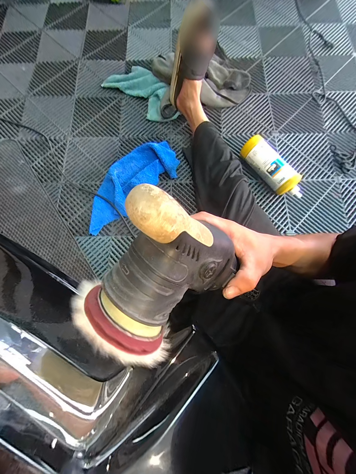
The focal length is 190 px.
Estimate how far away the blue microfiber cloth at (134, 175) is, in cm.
65.0
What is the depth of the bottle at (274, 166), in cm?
61.5
